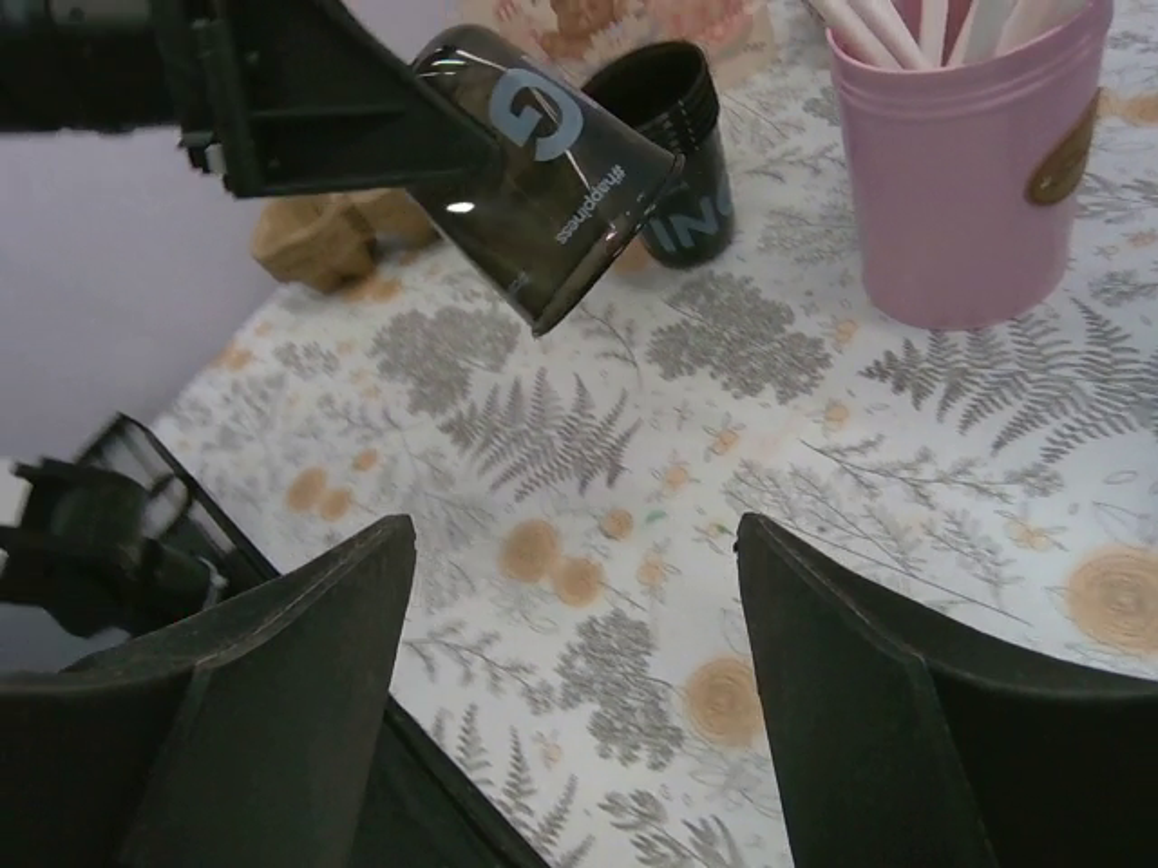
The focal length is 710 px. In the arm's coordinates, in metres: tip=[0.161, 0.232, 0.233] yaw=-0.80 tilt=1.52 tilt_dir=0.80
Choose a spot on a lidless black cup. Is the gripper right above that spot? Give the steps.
Lidless black cup: at (657, 89)
Going straight down, the gripper lands at: (805, 756)
Gap right in the picture ~ 0.002 m
Gap up in the picture ~ 0.373 m
Picture right, in the arm's axes = (cos(yaw), sin(yaw)) = (cos(-0.80), sin(-0.80)) = (0.697, -0.717)
Picture up, in the arm's axes = (-sin(yaw), cos(yaw)) = (0.717, 0.697)
Move = gap right * picture right + gap up * picture up = 0.002 * (0.697, -0.717) + 0.373 * (0.717, 0.697) = (0.269, 0.259) m
Goal = tip + move = (0.161, 0.232) + (0.269, 0.259) = (0.430, 0.491) m
Length of the move = sqrt(0.269**2 + 0.259**2) = 0.373 m
Lined up (within 0.02 m)? 0.373 >= 0.02, so no
